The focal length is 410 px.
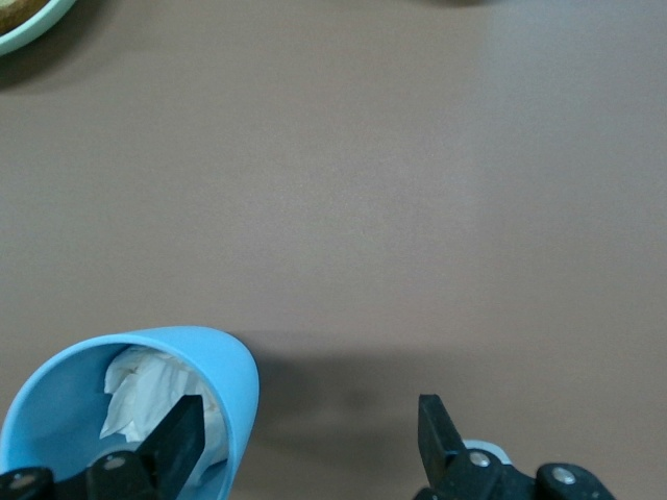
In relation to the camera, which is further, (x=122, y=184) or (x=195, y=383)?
(x=122, y=184)

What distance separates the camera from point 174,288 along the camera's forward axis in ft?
0.789

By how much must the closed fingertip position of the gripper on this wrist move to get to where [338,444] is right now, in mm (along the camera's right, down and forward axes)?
(11, 49, 72)

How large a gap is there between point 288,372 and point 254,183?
0.376 feet

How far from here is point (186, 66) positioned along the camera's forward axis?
248 mm

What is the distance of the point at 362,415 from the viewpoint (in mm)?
237

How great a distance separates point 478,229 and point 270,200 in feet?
0.417

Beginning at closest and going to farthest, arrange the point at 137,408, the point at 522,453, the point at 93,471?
1. the point at 93,471
2. the point at 137,408
3. the point at 522,453

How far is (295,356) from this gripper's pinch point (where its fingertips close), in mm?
76

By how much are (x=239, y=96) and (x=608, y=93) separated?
22.9cm

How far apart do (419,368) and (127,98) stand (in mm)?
242

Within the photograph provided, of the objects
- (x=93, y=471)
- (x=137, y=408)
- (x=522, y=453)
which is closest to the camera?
(x=93, y=471)

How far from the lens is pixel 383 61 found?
0.819ft

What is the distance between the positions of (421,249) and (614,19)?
0.626 ft

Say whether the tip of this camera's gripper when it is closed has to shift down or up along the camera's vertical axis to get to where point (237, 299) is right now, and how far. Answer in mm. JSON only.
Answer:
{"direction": "up", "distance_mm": 35}

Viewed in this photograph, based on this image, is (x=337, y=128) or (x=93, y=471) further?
(x=337, y=128)

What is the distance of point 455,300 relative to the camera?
0.241m

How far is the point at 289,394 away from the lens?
9.35 inches

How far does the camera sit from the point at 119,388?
0.600 feet

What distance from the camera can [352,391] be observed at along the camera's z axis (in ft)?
0.780

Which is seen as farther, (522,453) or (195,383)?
(522,453)

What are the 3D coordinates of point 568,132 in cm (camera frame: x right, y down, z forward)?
(14.3, -7.5, 24.8)

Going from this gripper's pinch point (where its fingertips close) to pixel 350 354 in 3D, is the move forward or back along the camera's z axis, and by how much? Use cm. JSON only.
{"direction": "forward", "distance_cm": 7.5}

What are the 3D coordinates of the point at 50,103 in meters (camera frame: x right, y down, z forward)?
(-0.176, -0.093, 0.246)

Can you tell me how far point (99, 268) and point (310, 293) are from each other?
127 mm

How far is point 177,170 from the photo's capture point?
24.5 cm

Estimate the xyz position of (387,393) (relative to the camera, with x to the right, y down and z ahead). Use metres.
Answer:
(0.030, 0.082, 0.238)
